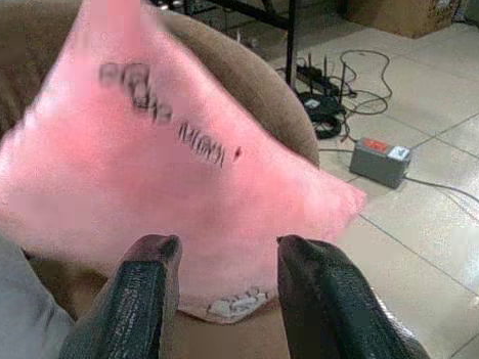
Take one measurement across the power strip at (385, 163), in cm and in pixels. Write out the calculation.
True size ≈ 17.6 cm
Endpoints: (352, 152), (405, 170)
Size in the image = √((405 − 352)² + (170 − 152)²) = 56 px
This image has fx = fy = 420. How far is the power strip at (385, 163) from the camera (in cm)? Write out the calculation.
Distance from the camera = focal length × true size / size in the image = 420 × 17.6 / 56 = 132.0 cm
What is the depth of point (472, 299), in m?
1.078
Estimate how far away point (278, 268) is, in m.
0.103
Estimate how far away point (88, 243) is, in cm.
41.1
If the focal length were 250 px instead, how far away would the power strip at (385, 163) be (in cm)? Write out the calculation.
Distance from the camera = focal length × true size / size in the image = 250 × 17.6 / 56 = 78.6 cm
